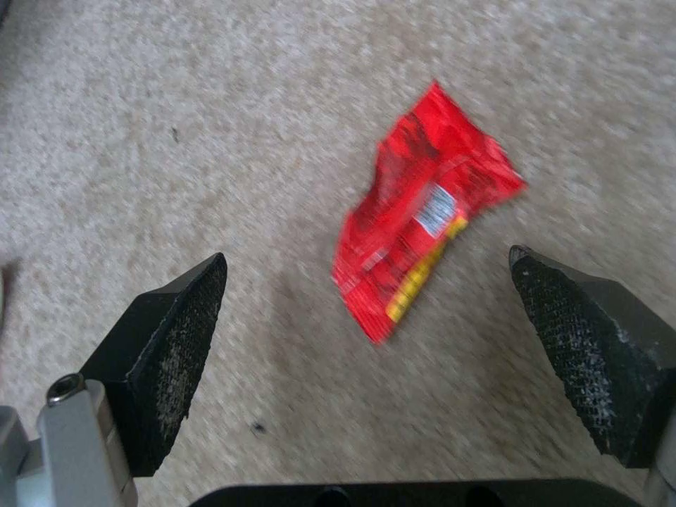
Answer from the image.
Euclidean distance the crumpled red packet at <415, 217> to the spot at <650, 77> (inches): 4
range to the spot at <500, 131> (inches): 6
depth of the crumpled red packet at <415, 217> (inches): 5
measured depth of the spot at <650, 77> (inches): 5
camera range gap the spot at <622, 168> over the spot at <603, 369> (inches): 2
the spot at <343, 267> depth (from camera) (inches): 5
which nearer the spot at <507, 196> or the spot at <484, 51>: spot at <507, 196>
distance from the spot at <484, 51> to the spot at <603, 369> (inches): 4
